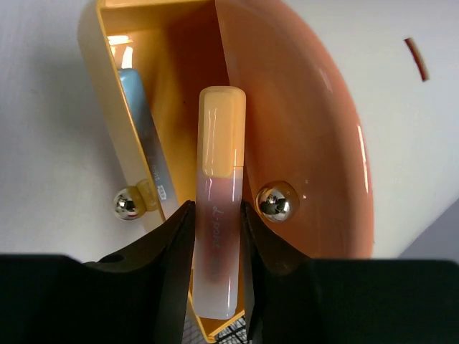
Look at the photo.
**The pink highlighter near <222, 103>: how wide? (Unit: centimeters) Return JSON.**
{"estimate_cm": 2.1}

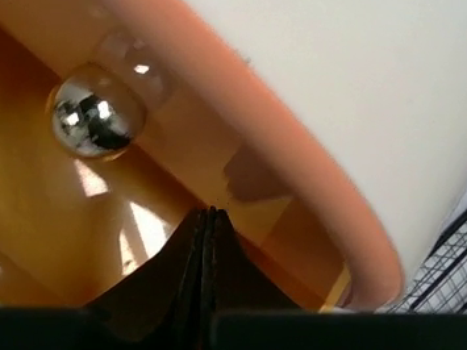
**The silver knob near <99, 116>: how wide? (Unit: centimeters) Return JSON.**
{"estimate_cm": 2.0}

